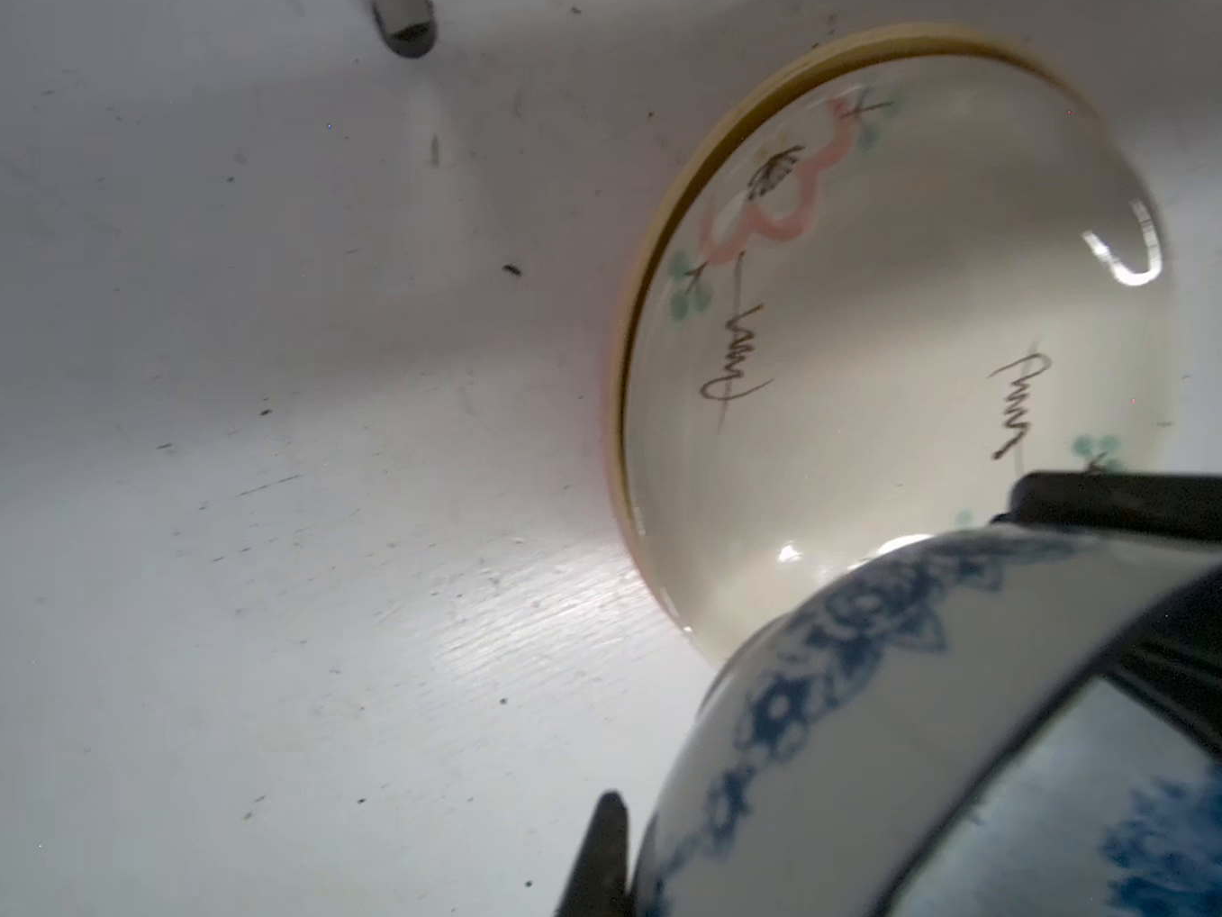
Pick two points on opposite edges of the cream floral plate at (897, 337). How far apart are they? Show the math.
Actual span ≈ 18.6 cm
Opposite edges: (612, 427), (1142, 185)
Apparent span = sqrt((1142 - 612)^2 + (427 - 185)^2) = 583 px
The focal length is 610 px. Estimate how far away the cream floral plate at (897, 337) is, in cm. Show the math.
Depth = focal length * actual span / apparent span = 610 * 18.6 / 583 = 19.5 cm
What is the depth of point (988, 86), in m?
0.18
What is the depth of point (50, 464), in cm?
17.0
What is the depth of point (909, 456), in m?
0.21
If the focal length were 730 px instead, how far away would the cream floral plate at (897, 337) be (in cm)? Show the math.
Depth = focal length * actual span / apparent span = 730 * 18.6 / 583 = 23.3 cm
